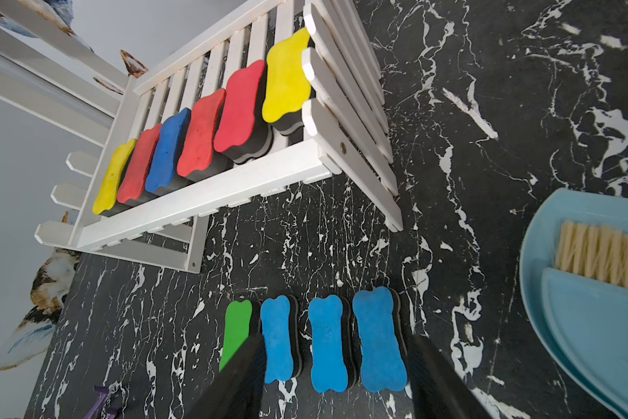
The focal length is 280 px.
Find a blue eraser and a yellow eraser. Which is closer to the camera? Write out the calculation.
Blue eraser: at (383, 372), depth ≈ 21.7 cm
Yellow eraser: at (106, 199), depth ≈ 25.3 cm
Compare the depths: 21.7 < 25.3
Answer: blue eraser
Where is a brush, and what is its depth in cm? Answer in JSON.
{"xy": [586, 254], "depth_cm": 19.1}
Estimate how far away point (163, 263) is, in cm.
34.4
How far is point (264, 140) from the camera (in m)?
0.194
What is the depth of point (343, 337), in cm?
24.5
